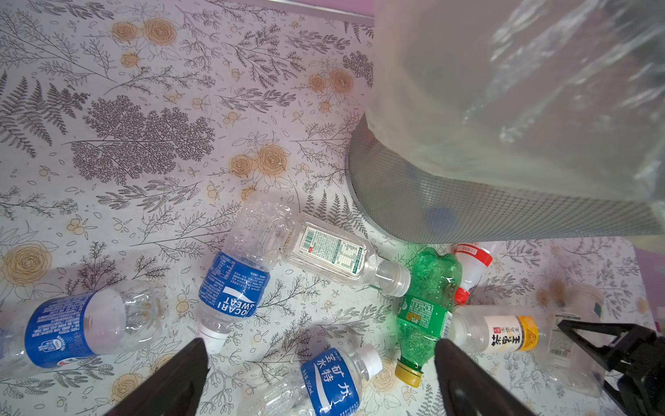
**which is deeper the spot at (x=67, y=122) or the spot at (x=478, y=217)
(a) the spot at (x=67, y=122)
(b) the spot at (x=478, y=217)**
a

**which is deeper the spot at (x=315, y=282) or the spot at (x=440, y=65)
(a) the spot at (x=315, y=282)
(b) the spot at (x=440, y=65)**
a

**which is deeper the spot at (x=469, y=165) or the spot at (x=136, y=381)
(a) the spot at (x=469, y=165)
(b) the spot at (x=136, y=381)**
b

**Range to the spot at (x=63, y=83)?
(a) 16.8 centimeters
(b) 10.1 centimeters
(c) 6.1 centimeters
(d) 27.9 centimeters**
d

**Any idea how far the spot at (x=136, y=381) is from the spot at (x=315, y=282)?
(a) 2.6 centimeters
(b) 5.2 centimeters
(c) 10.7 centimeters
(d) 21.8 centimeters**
d

